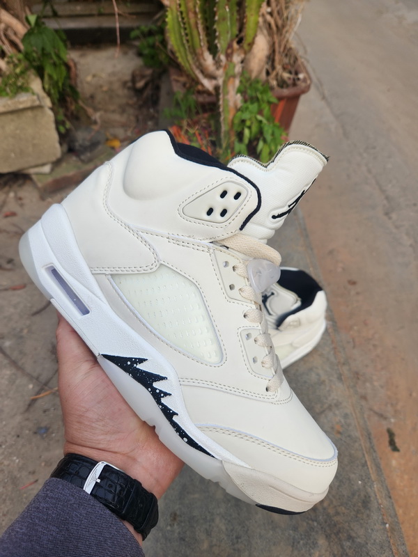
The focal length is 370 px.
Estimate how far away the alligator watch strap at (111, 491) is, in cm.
23.6
